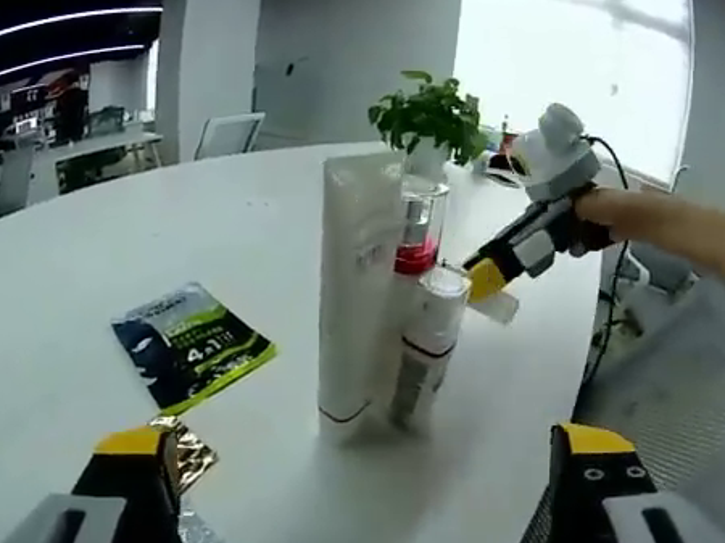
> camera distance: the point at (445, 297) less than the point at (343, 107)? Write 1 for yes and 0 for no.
1
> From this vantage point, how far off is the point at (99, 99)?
326.1 cm
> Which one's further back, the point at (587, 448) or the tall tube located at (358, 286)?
the tall tube located at (358, 286)
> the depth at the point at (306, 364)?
28.4 cm
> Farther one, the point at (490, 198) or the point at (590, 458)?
the point at (490, 198)
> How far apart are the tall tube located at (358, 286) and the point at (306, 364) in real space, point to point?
15.6 cm
